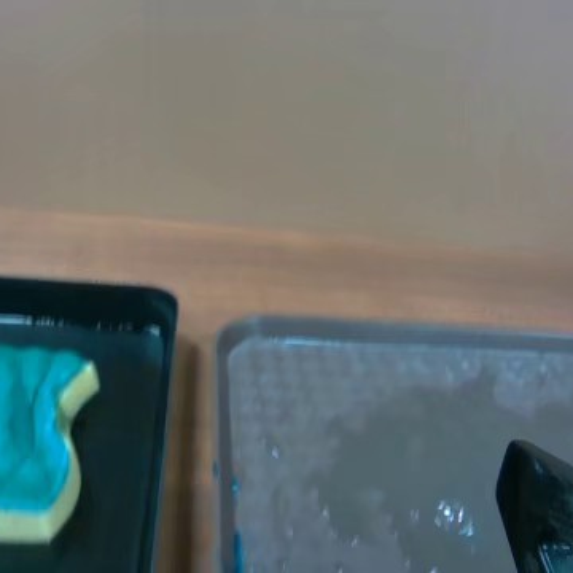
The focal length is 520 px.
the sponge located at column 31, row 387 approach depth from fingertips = 0.175 m.
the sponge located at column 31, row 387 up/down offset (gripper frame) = 0.114 m down.
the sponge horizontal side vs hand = Left.
